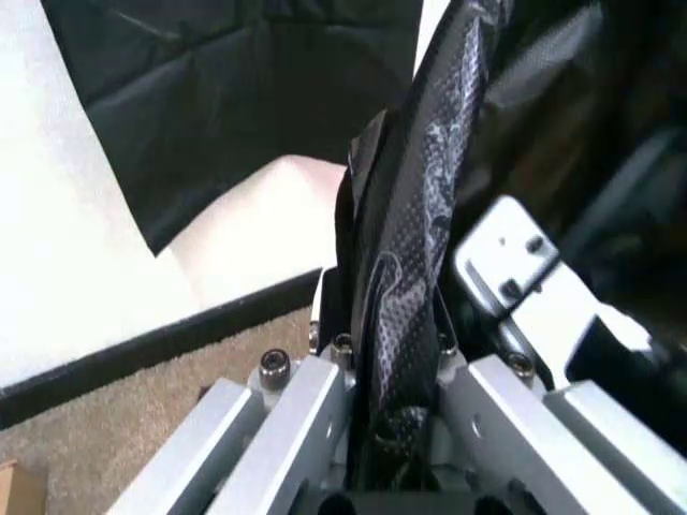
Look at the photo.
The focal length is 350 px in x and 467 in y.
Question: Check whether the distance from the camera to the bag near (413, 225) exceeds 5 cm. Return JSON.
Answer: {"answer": true}

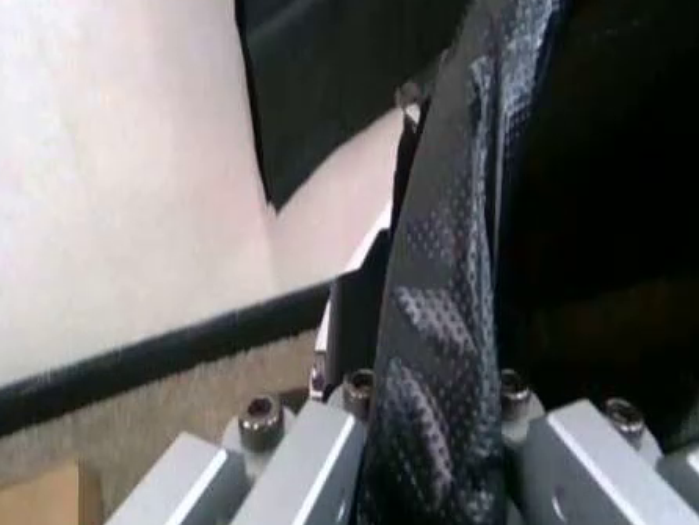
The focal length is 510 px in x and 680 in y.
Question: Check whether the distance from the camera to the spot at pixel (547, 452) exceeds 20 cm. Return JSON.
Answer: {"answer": false}

